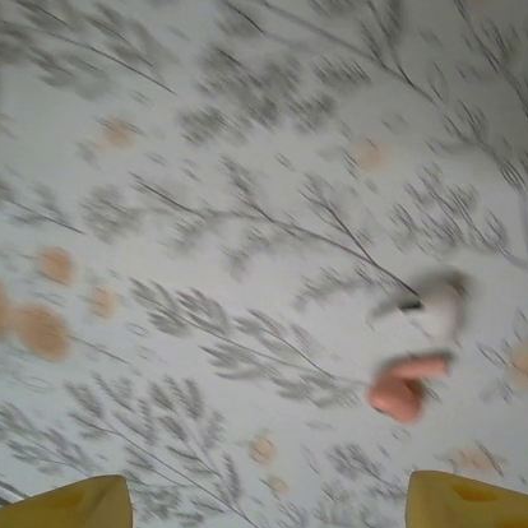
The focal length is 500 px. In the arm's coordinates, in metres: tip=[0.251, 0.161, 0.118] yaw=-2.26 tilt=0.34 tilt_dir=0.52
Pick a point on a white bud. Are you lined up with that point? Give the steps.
White bud: pixel (427, 297)
Going straight down, the gripper lands at: (353, 314)
Gap right in the image ≈ 0.027 m
Gap up in the image ≈ 0.010 m
Image right, in the arm's axes = (cos(yaw), sin(yaw)) = (cos(-2.26), sin(-2.26)) = (-0.636, -0.772)
Image up, in the arm's axes = (-sin(yaw), cos(yaw)) = (0.772, -0.636)
Move = gap right × image right + gap up × image up = 0.027 × (-0.636, -0.772) + 0.010 × (0.772, -0.636) = (-0.009, -0.027) m
New position = tip + move = (0.251, 0.161) + (-0.009, -0.027) = (0.242, 0.134) m
Length of the move = √((-0.009)² + (-0.027)²) = 0.028 m
Lined up (within 0.02 m)? 0.028 ≥ 0.02, so no
